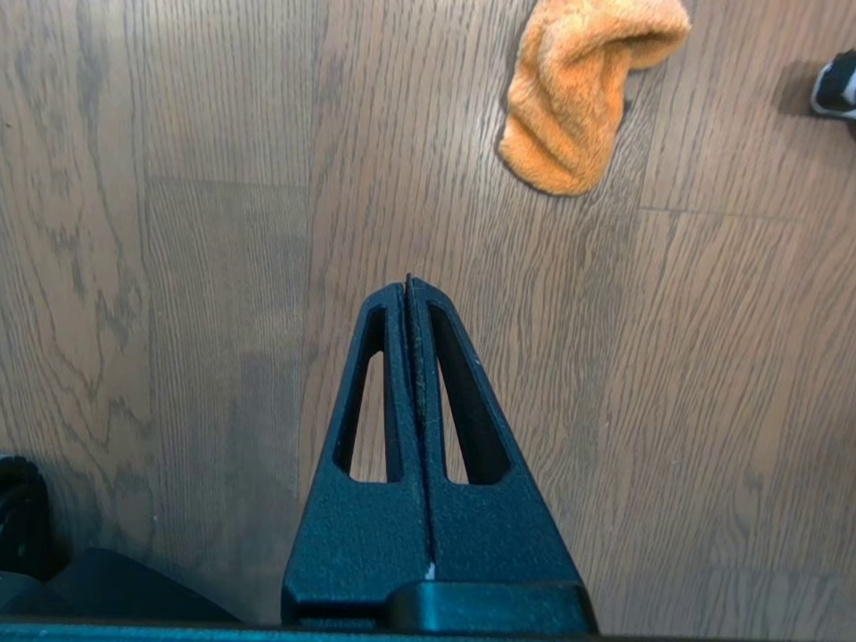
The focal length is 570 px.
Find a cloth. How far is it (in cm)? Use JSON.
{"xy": [592, 38], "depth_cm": 33.9}
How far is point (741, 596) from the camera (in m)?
0.515
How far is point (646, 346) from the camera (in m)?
0.455
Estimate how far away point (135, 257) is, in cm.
46.1
